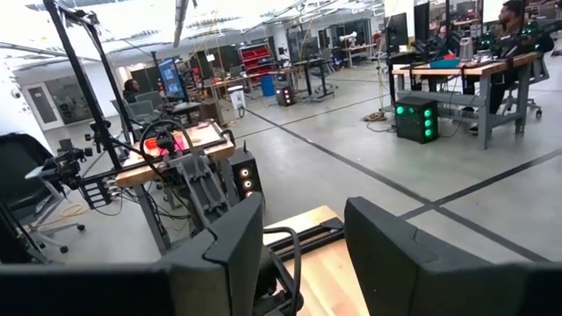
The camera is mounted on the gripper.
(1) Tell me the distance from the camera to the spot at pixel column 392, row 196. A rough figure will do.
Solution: 8 feet.
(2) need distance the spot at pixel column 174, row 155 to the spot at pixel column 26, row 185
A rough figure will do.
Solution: 6 feet.
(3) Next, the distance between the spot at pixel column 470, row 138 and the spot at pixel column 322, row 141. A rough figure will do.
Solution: 6 feet.
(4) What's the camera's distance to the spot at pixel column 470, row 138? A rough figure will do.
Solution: 11 feet.
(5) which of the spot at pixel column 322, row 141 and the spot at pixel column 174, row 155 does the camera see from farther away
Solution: The spot at pixel column 322, row 141.
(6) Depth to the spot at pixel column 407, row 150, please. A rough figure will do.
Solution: 11 feet.
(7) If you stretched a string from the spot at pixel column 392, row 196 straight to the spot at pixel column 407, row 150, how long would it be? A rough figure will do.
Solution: 3 feet.
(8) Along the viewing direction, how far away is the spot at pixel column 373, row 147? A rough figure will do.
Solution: 12 feet.
